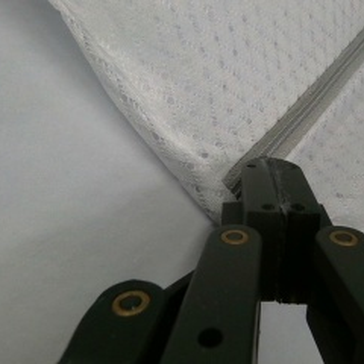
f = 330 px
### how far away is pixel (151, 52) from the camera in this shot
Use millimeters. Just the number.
112

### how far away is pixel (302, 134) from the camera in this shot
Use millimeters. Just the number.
121

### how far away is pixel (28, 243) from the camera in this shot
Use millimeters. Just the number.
91

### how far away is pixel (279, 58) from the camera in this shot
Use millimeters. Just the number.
121

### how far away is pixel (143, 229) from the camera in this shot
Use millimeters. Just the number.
100

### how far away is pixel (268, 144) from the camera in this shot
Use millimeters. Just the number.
113

